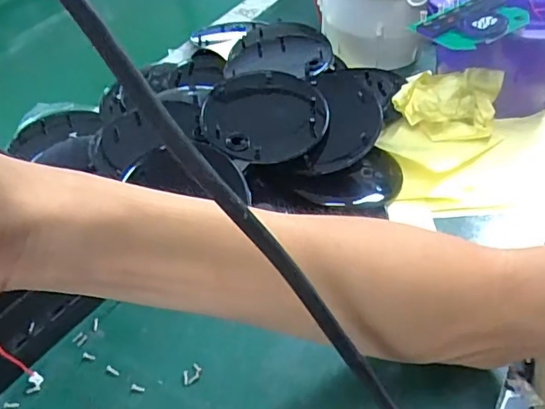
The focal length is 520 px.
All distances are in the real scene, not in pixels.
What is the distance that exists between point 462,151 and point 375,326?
25.9cm

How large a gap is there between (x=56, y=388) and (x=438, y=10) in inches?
16.40

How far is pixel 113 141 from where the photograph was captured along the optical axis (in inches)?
17.40

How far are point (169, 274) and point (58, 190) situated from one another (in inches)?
2.09

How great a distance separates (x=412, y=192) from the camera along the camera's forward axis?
0.422 m

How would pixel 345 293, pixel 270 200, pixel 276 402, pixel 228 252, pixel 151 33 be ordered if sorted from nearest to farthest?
1. pixel 228 252
2. pixel 345 293
3. pixel 276 402
4. pixel 270 200
5. pixel 151 33

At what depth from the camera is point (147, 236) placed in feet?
0.604

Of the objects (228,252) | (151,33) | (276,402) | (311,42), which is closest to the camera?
(228,252)

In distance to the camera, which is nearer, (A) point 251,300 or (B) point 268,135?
(A) point 251,300

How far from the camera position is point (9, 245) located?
155mm

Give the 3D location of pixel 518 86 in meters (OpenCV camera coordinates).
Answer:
(0.224, -0.107, 0.466)

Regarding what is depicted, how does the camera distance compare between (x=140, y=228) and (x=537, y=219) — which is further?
(x=537, y=219)

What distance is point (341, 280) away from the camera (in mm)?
230

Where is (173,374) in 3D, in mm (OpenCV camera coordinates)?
(-62, 106, 329)

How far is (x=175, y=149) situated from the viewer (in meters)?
0.165

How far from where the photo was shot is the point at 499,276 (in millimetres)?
258

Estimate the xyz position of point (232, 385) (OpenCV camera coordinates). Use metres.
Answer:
(-0.024, 0.111, 0.323)

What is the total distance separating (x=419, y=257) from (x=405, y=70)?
37.8 cm

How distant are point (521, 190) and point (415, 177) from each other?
0.086 metres

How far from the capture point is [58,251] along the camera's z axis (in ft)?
0.552

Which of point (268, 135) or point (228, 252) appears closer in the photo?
point (228, 252)

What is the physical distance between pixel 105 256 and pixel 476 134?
1.217 ft

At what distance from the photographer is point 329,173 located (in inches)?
16.14
